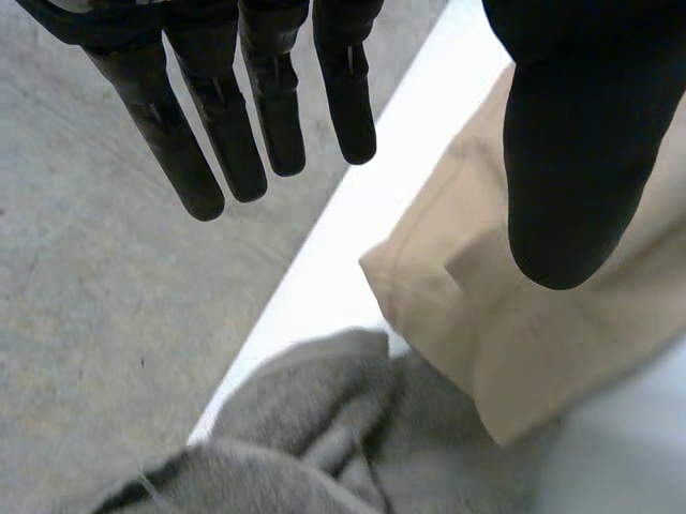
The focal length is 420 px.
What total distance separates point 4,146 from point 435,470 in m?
0.552

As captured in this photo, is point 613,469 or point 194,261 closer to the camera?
point 613,469

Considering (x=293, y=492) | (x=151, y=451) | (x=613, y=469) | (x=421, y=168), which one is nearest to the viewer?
(x=613, y=469)

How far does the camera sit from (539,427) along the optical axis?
0.179m

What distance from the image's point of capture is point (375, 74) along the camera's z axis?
72.0 cm

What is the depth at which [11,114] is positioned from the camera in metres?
0.473

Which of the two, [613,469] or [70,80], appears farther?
[70,80]

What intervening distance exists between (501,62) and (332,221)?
0.275 meters

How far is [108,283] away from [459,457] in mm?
465

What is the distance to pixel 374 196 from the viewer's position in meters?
0.496

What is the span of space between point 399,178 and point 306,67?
310 millimetres

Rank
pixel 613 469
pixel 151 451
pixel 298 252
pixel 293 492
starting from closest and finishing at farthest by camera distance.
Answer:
pixel 613 469 < pixel 293 492 < pixel 151 451 < pixel 298 252

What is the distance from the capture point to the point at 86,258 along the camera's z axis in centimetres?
49.8

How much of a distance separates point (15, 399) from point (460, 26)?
0.767 metres

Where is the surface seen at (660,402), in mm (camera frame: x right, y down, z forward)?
(113, 51, 149)

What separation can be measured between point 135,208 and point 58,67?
0.185m

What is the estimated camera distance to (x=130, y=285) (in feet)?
1.702

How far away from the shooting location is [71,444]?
0.478 m

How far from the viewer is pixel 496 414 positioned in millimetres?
193

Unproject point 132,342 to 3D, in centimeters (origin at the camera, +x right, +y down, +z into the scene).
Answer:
(-26.1, 10.1, 51.6)

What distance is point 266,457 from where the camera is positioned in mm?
196

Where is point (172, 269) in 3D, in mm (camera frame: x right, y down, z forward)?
(-223, 11, 543)

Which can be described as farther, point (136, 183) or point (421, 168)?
point (136, 183)
